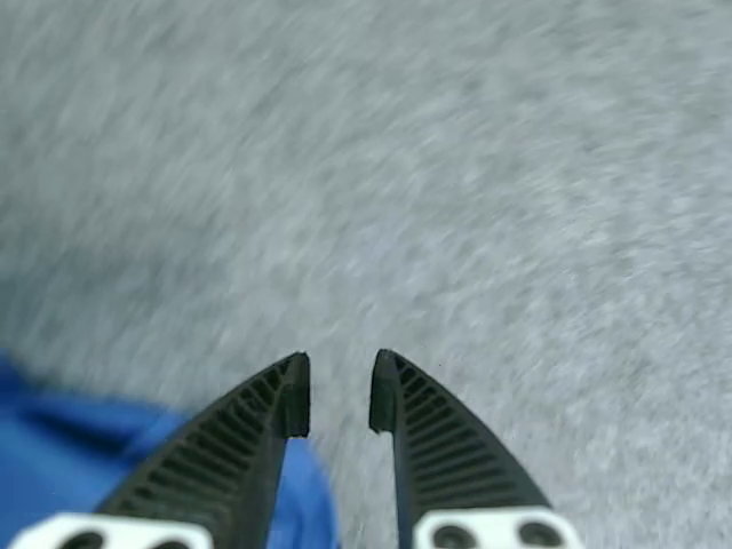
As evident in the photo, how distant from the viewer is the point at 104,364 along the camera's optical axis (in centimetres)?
21.8

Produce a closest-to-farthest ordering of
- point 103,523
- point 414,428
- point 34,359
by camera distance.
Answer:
point 103,523 < point 414,428 < point 34,359

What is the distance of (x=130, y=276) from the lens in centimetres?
21.9

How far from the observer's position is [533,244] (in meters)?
0.226

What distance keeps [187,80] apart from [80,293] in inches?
3.97

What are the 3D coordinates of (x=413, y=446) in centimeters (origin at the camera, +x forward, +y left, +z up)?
(9.5, -0.7, -3.2)

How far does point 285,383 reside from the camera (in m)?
0.115

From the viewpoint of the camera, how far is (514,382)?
0.224 meters

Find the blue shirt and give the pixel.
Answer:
(70, 458)

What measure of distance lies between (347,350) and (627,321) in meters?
0.123

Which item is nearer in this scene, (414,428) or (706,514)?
(414,428)

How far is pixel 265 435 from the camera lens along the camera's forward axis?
9.9cm

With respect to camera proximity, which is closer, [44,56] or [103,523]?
[103,523]

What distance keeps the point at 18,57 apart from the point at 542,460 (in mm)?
284

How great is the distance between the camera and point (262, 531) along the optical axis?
95 millimetres

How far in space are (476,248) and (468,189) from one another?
0.026 meters

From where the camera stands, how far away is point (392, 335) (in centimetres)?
22.2

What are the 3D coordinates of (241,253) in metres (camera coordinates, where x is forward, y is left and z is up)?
(0.221, 0.057, 0.009)
